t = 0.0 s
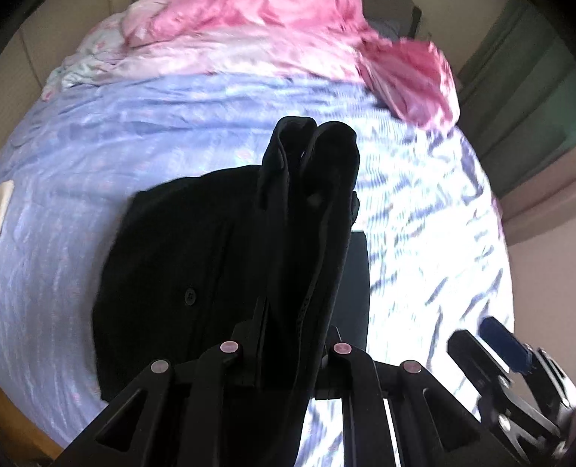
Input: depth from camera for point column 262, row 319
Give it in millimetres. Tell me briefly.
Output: Approximately 88 mm.
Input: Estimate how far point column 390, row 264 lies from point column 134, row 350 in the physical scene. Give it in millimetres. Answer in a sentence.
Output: I get 347 mm.
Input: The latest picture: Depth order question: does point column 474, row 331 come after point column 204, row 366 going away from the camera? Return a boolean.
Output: true
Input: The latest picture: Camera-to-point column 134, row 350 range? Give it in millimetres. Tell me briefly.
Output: Close to 169 mm.
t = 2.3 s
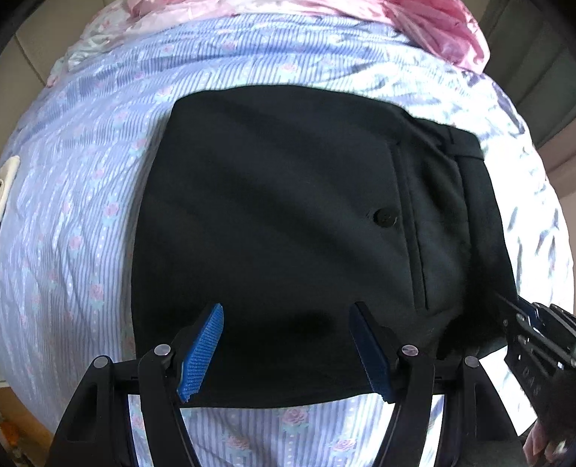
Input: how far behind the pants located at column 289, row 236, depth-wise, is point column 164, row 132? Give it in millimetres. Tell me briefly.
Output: 29 mm farther.
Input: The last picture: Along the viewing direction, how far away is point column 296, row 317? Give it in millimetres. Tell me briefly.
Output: Estimated at 138 mm.
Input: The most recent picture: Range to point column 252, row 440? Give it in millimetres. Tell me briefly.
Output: 140 mm or so.
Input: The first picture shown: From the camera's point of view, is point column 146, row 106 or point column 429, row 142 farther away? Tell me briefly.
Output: Point column 429, row 142, by depth.
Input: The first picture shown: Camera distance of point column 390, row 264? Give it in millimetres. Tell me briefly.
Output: About 316 mm from the camera.
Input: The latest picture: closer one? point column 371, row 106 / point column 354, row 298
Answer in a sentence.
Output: Point column 354, row 298 is closer.
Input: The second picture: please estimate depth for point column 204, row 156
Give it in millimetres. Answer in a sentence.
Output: It's 174 mm away.
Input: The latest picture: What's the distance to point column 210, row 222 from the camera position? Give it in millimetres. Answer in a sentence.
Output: It's about 158 mm away.
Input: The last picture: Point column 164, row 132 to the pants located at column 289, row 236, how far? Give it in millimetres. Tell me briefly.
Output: Straight line: 160 mm.
